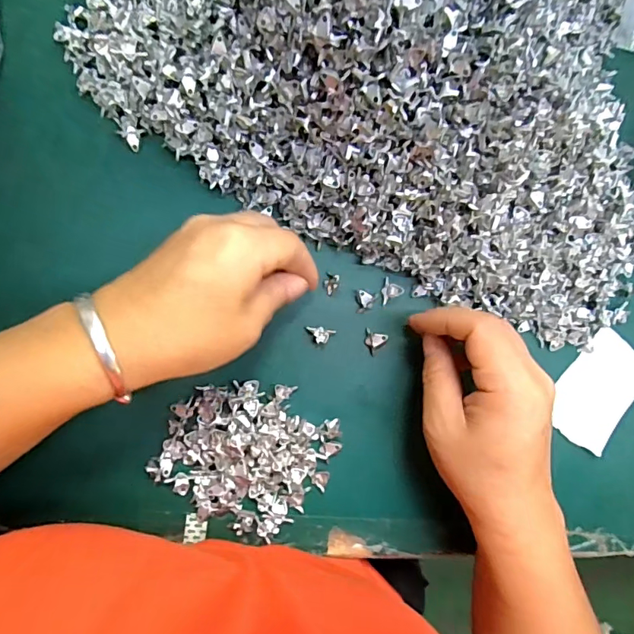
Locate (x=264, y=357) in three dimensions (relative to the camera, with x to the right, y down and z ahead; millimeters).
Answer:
(-33, 26, 289)

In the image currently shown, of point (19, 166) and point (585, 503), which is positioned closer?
point (19, 166)

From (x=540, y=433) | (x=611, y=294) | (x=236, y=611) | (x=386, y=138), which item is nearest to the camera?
(x=236, y=611)

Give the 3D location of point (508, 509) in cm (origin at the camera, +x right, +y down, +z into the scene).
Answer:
(9.6, 9.7, 22.9)

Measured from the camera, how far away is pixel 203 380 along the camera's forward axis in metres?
0.279

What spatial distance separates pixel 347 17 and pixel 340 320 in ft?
0.528

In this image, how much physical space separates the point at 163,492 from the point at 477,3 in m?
0.320

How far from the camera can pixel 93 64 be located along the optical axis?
0.273 m

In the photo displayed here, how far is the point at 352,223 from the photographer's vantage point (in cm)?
27.7

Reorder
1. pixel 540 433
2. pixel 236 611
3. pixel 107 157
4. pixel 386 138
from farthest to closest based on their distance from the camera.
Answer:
pixel 107 157, pixel 386 138, pixel 540 433, pixel 236 611

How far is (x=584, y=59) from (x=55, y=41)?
0.310 meters

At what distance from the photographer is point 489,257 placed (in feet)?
0.942

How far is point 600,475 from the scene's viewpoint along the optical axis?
1.023 ft

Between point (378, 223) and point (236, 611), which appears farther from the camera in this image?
point (378, 223)

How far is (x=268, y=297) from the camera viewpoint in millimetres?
242

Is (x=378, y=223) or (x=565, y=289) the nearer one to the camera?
(x=378, y=223)

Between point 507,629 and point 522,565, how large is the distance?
4.4 cm

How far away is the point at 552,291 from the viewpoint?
0.304m

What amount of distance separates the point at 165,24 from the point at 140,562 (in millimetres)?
272

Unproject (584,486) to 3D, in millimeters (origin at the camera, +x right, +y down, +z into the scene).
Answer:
(182, 116, 313)

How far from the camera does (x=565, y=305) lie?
1.009ft

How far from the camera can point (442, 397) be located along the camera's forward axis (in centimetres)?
25.1

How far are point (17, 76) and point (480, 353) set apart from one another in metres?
0.298
